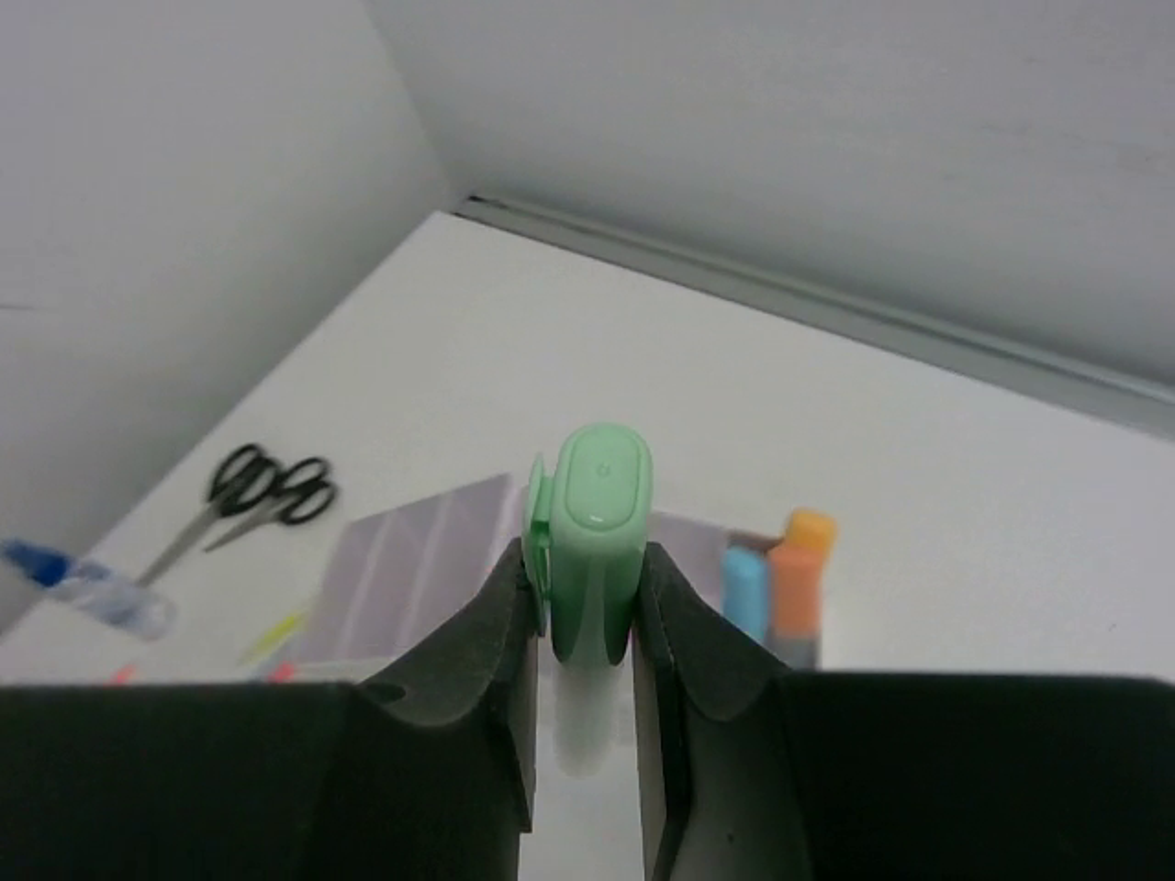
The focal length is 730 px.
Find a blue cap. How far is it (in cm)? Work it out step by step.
Position in the image: (744, 569)
Edge pixels: (724, 595), (770, 595)
Apparent span = 770 - 724 = 46 px
Physical span ≈ 2.1 cm
Distance = focal length · physical span / apparent span = 730 · 2.1 / 46 = 33.3 cm
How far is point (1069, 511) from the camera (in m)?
0.414
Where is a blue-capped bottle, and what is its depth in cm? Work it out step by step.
Position in the image: (103, 595)
Edge pixels: (75, 608), (95, 564)
Apparent span = √((95 - 75)² + (608 - 564)²) = 48 px
Physical span ≈ 3.1 cm
Distance = focal length · physical span / apparent span = 730 · 3.1 / 48 = 47.1 cm
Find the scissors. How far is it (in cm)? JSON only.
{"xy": [250, 478], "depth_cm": 59.3}
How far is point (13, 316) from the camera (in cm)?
57.5
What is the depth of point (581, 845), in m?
0.381
